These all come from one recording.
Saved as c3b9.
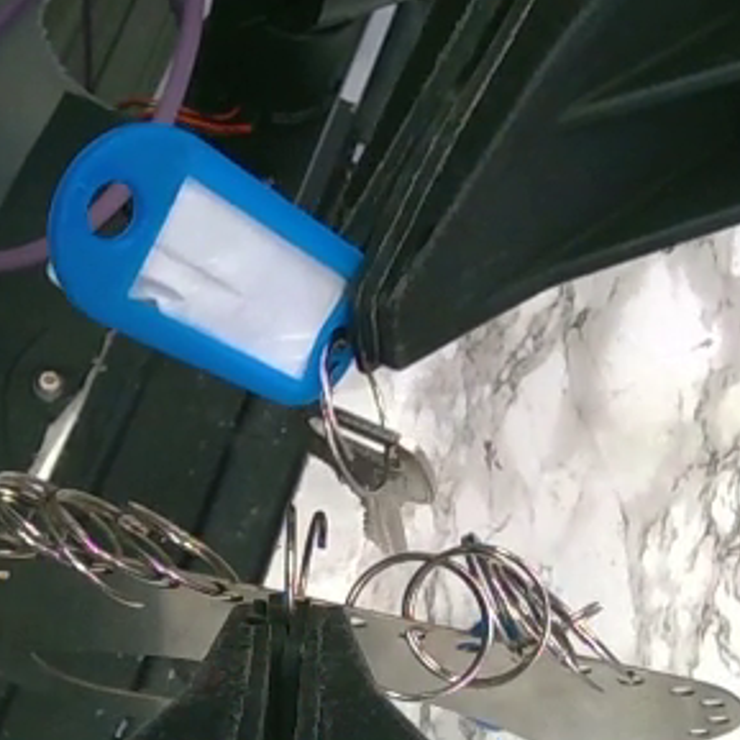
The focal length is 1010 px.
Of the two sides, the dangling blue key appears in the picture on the left.
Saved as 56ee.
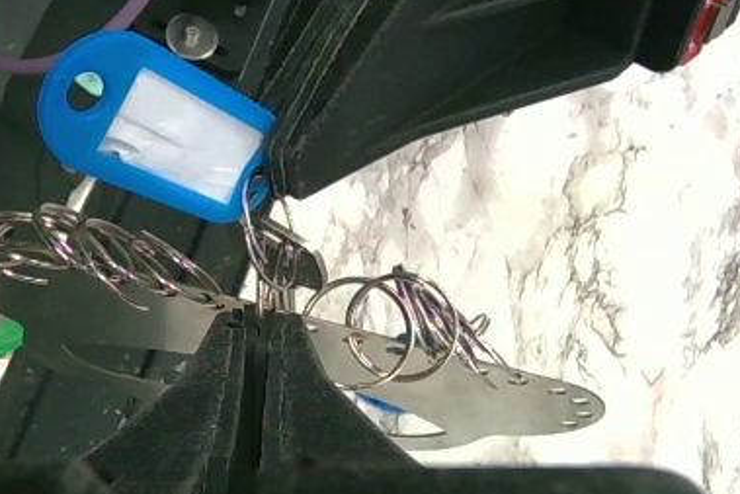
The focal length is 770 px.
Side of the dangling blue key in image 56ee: left.
